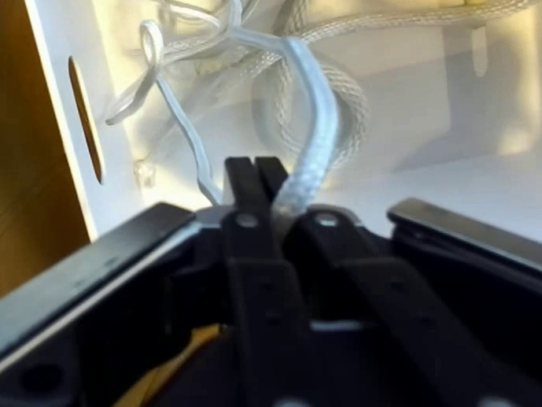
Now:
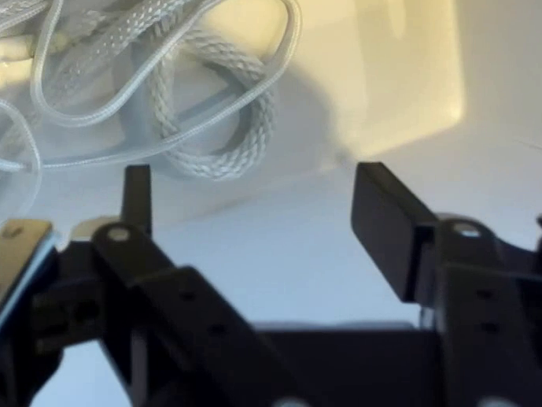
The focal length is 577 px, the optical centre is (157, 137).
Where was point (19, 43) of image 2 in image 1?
[190, 65]
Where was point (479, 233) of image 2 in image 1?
on the gripper
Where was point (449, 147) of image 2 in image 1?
[516, 166]
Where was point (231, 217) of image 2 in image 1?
[330, 199]
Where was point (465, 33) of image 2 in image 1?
[539, 76]
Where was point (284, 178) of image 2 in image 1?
[374, 175]
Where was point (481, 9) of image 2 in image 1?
out of view
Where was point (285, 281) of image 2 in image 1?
hidden
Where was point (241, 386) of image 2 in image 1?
on the gripper
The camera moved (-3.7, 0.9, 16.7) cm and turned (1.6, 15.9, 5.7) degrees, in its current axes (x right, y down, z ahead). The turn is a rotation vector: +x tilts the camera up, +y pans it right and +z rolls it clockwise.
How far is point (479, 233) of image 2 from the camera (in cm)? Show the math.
In image 1: it moves with the camera, so can't triangulate
Depth ≈ 13.2 cm
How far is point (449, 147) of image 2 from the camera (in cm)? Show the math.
In image 1: (516, 166)
Lens distortion: small
Corrected for the turn = (516, 166) rotated by (-1.6, -15.9, -5.7) degrees = (324, 154)
Disparity in x = 324 − 449 = -125 px
Pixels from centre = 324 − 157 = 167 px
Depth = (focal length × move right − pixels from centre × move ahead) ÷ disparity = (577 × (-3.7) − 167 × 16.7) ÷ (-125) = (-2134.9 − 2788.9) ÷ (-125) = -4923.8 ÷ (-125) = 39.4 cm
